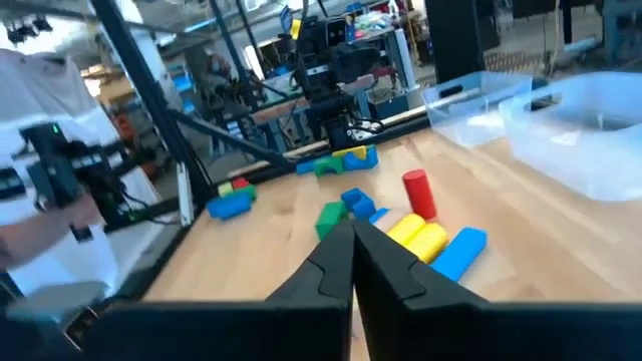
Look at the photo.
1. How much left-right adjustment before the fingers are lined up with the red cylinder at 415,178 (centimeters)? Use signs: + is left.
-10.4
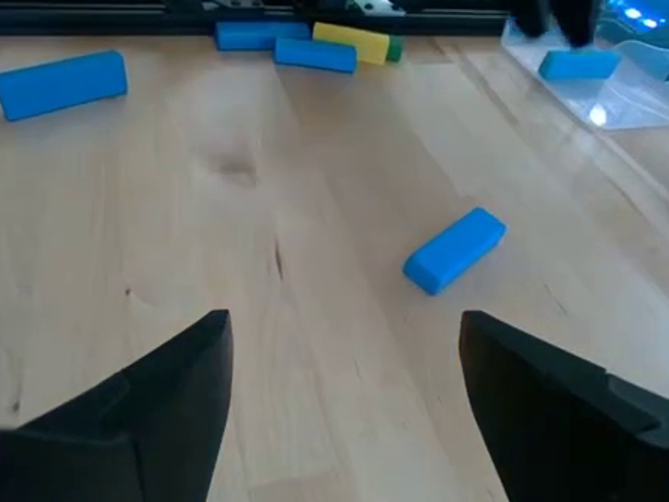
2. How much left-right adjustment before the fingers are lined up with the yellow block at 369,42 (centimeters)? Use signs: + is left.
-5.3
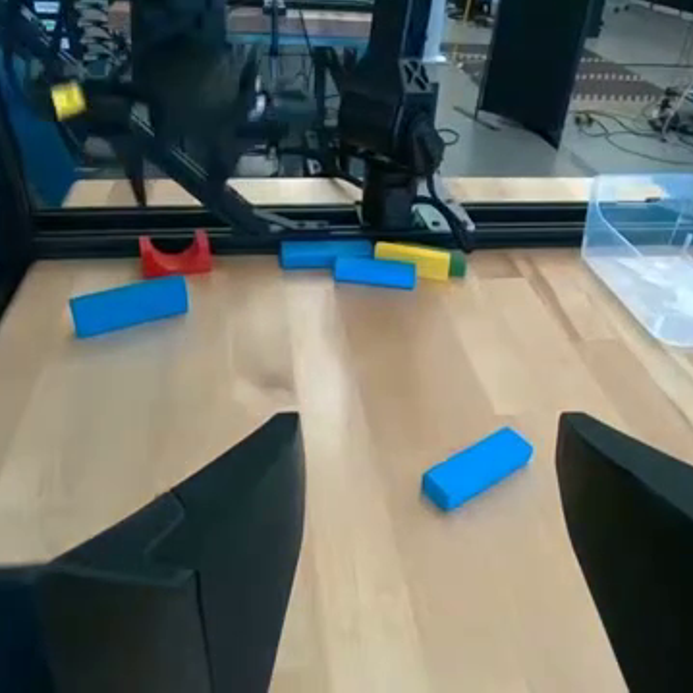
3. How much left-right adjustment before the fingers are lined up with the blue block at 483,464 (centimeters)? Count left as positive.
-6.2
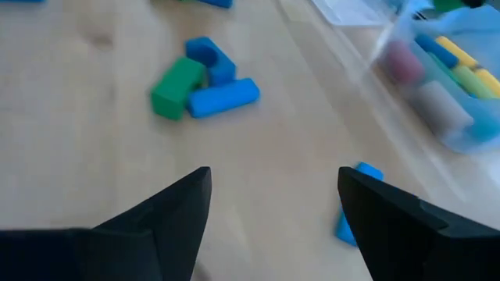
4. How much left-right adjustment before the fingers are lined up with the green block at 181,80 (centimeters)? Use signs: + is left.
7.7
